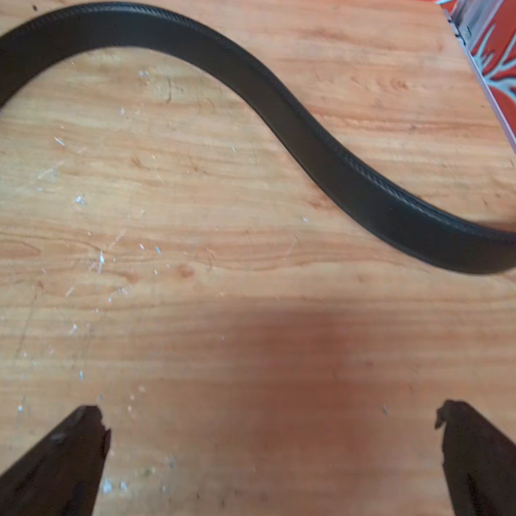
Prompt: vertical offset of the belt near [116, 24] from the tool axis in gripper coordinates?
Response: You'd move 0.095 m up.

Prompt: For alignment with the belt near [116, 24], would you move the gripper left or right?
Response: Going by the photo, left.

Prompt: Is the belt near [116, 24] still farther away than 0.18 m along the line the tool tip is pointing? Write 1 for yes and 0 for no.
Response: 1

